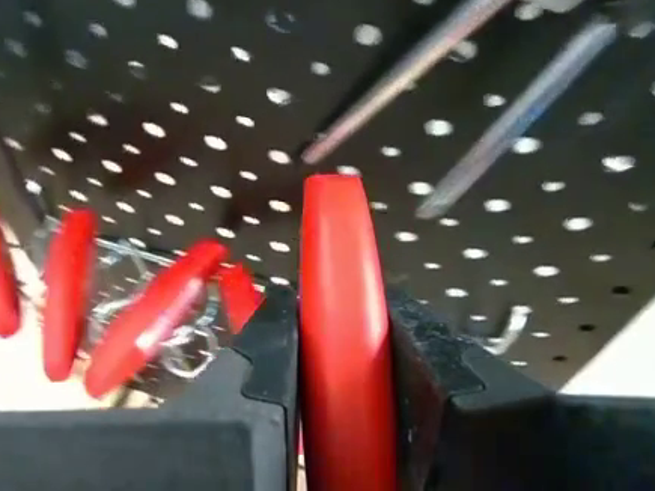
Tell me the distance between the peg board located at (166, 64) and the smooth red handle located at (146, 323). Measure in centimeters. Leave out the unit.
9.3

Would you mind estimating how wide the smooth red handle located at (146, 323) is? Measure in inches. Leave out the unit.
0.7

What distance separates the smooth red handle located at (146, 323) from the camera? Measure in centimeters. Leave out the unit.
18.2

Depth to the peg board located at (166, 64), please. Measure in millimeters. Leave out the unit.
161

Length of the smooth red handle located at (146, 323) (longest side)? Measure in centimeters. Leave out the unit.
7.5

